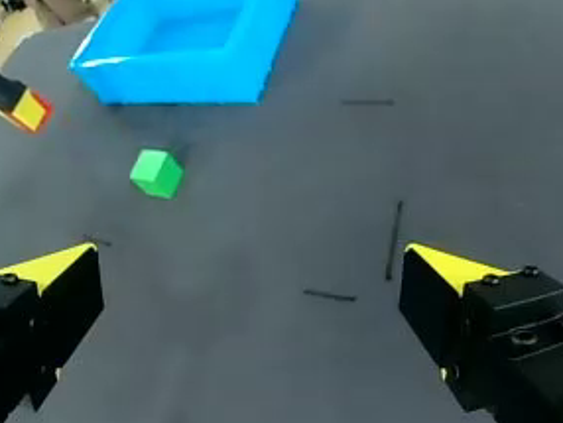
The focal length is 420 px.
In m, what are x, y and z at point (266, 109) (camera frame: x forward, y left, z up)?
(0.373, 0.013, 0.093)

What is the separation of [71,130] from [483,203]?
460mm

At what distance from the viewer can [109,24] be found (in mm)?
436

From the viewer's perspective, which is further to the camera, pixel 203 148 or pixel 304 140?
pixel 203 148

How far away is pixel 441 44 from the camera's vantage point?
0.334 meters

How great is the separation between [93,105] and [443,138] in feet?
1.353

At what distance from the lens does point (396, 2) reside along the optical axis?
378 mm

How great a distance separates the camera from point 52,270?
93mm

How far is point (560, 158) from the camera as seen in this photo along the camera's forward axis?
9.86 inches

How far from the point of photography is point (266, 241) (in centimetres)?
31.1

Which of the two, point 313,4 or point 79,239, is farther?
point 313,4

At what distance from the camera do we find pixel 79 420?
28.3cm

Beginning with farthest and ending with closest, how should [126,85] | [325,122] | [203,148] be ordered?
1. [126,85]
2. [203,148]
3. [325,122]

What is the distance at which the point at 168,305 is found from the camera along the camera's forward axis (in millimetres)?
312

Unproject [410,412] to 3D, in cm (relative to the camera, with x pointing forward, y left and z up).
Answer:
(22.1, -7.5, -12.4)

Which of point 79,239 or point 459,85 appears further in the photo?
point 79,239

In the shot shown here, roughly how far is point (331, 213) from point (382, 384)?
0.423 feet

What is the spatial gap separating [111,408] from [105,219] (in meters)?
0.183

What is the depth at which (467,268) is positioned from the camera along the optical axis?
0.097 m

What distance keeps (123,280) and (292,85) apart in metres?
0.233

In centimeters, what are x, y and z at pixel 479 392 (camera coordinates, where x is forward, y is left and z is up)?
(7.4, -4.0, -4.0)

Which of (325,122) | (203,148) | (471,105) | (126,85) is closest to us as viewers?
(471,105)

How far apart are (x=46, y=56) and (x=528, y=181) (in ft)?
2.383
